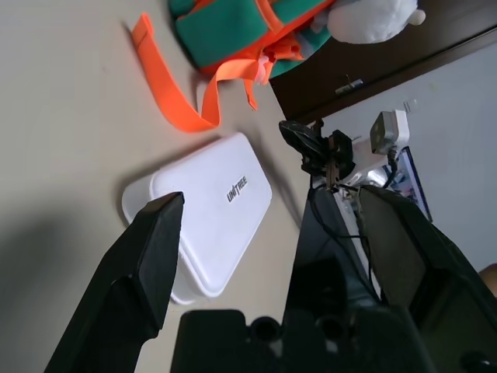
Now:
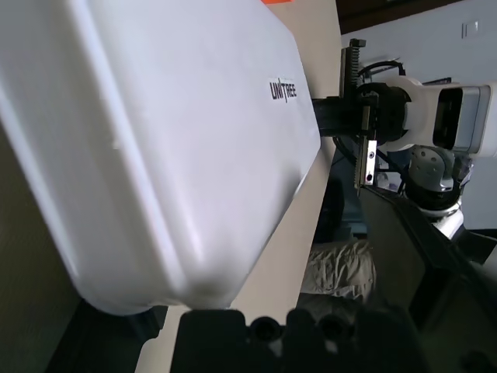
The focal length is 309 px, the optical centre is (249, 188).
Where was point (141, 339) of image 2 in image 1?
on the gripper
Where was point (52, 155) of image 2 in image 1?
out of view
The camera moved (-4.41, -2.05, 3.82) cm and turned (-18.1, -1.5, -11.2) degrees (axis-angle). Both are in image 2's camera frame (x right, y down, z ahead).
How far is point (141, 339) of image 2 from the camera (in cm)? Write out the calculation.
In image 1: it moves with the camera, so can't triangulate
Depth by eye ≈ 8.3 cm
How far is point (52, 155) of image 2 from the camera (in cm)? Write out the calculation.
In image 1: out of view, so can't triangulate
Depth by eye ≈ 6.2 cm
